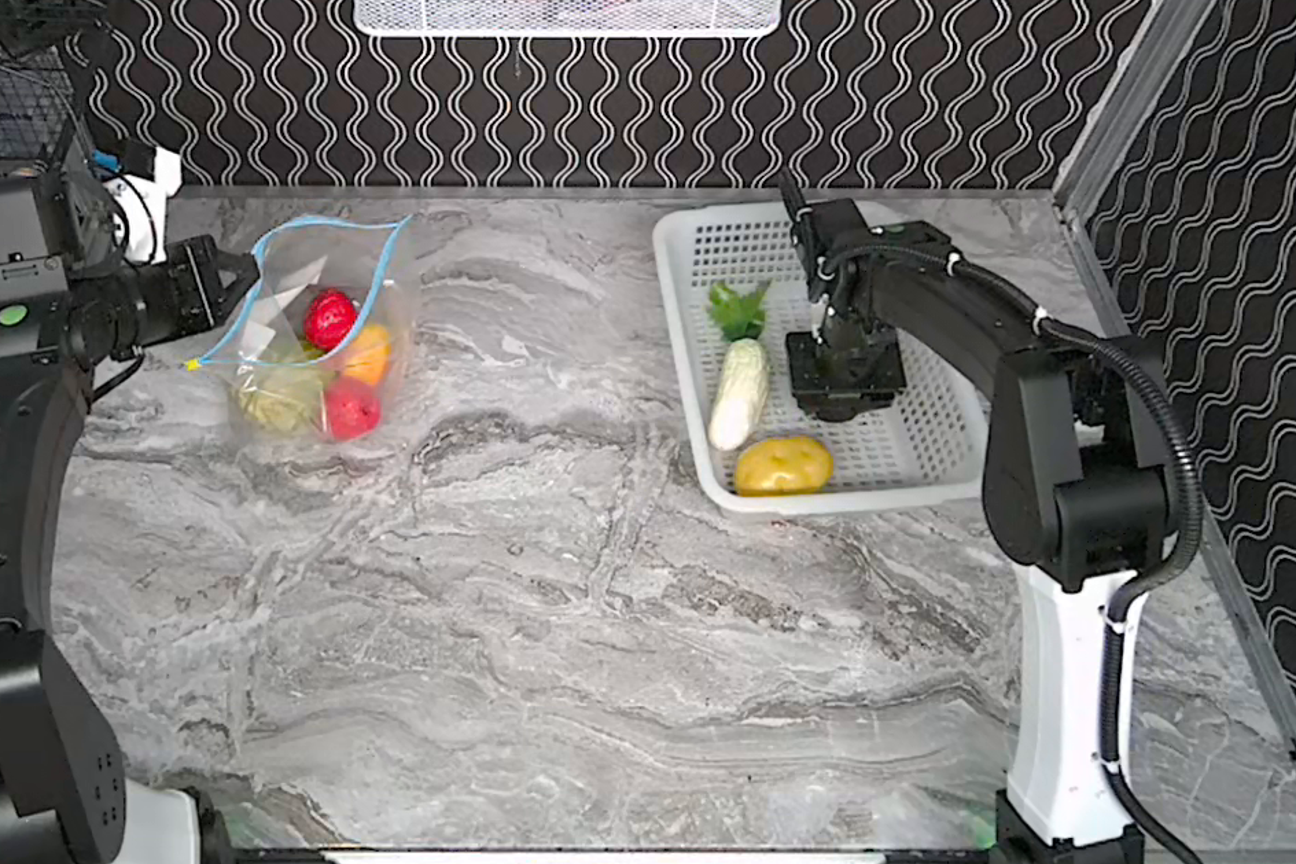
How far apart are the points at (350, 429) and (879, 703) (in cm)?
52.3
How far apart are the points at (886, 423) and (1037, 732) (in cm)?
40.5
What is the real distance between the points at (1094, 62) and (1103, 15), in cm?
6.3
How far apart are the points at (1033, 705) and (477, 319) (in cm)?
64.1
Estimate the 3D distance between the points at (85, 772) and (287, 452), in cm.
56.3
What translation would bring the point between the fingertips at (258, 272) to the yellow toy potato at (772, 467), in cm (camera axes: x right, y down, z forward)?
43.7, 17.4, 11.7
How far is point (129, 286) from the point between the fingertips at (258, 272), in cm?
13.3
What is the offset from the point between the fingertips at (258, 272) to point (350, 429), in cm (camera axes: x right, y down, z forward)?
4.7, 14.3, 14.6
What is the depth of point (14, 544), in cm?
47.5
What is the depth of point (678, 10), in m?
0.919
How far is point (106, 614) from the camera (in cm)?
90.6
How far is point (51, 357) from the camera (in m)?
0.560
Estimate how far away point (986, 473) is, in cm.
63.2
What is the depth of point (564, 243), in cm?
118.9
